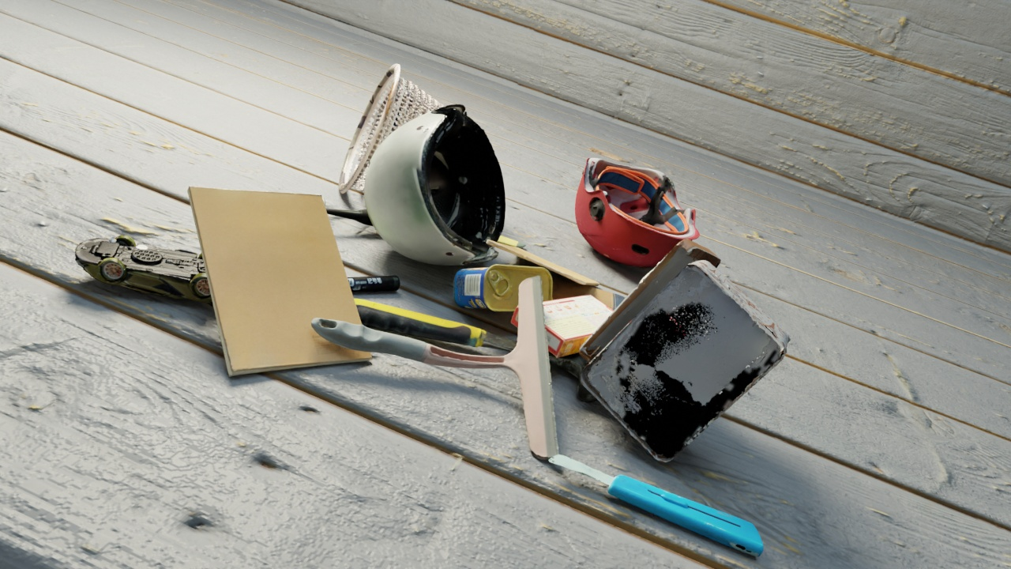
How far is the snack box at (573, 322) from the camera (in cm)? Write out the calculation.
Endpoints: (543, 311), (612, 311)
Actual size ≈ 8.4 cm
Size in pixels = 612 − 543 = 69 px
Focal length ≈ 720 px
Depth = focal length × actual size ÷ size in pixels = 720 × 8.4 ÷ 69 = 87.7 cm
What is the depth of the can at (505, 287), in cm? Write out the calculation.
Endpoints: (453, 288), (552, 288)
Actual size ≈ 12.6 cm
Size in pixels = 552 − 453 = 99 px
Depth = focal length × actual size ÷ size in pixels = 720 × 12.6 ÷ 99 = 91.6 cm
